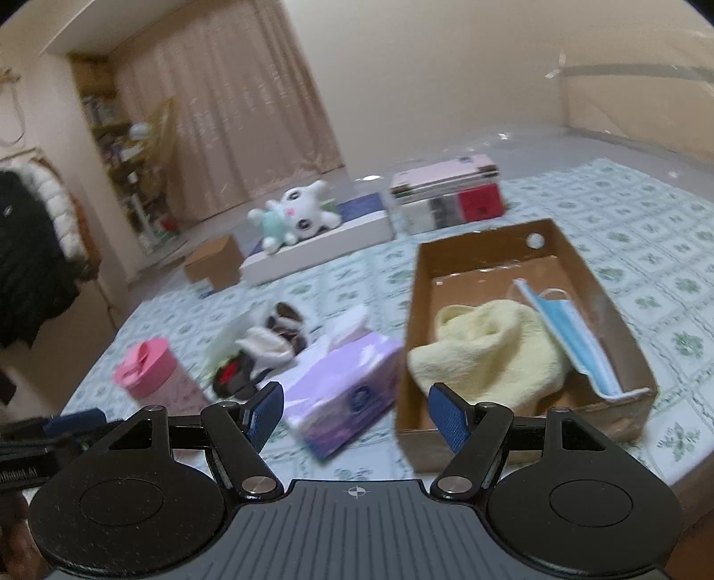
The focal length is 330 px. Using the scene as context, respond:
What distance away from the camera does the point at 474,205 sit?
638 mm

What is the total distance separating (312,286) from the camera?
2.123 feet

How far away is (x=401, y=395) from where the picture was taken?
0.264m

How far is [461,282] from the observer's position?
0.476 meters

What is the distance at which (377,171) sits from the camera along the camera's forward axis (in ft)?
4.711

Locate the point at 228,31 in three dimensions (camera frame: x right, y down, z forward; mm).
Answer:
(-844, -1853, 1556)

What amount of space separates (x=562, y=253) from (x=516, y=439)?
414 millimetres

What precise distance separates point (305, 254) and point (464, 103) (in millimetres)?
1165

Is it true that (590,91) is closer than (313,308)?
No

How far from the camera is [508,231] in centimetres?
44.5

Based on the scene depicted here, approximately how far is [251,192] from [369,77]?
1227 mm

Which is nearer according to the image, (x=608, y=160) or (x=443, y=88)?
(x=608, y=160)

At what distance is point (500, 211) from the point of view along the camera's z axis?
24.80 inches

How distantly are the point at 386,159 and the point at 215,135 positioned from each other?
1.321m

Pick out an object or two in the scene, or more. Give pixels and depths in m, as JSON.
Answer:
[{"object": "brown cardboard box", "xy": [601, 311], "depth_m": 0.276}, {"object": "purple tissue box", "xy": [344, 384], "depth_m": 0.299}, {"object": "white plush toy", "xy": [295, 219], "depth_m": 0.689}, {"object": "pink lidded cup", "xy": [154, 375], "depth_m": 0.323}, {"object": "yellow towel", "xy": [491, 353], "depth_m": 0.258}, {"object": "blue face mask", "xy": [576, 339], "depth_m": 0.285}]

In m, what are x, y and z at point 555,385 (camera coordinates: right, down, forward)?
(0.178, 0.068, 0.254)

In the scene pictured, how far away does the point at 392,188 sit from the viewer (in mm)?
679

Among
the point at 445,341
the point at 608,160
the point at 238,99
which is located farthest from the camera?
the point at 238,99
